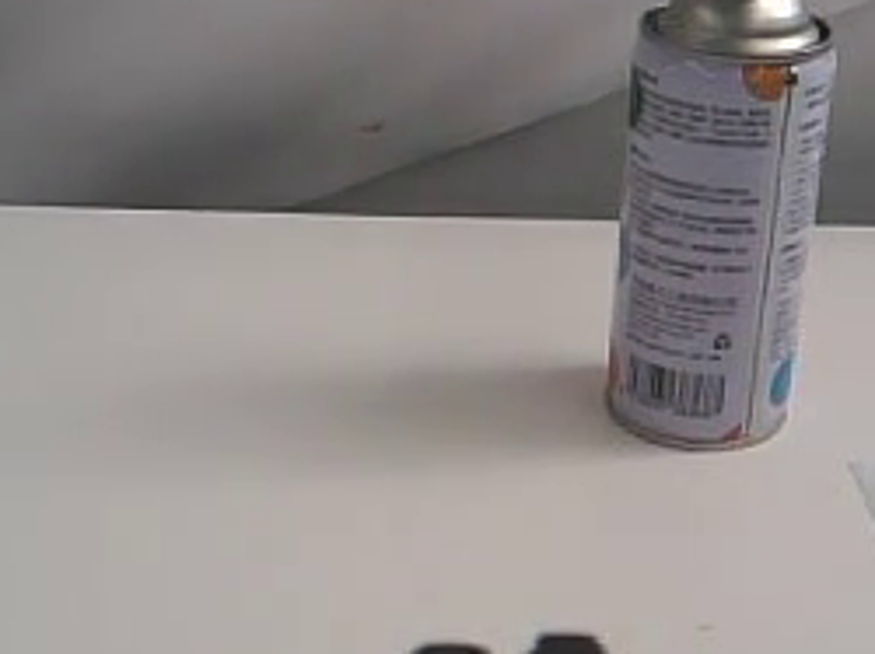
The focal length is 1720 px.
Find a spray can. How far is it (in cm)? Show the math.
Location: (715, 243)
Edges: (623, 167), (817, 188)
Apparent size = sqrt((817 - 623)^2 + (188 - 167)^2) = 195 px
Actual size ≈ 5.8 cm
Distance = focal length * actual size / apparent size = 1720 * 5.8 / 195 = 51.2 cm
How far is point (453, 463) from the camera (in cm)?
54.0
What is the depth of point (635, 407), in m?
0.551
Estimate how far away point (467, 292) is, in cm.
64.8
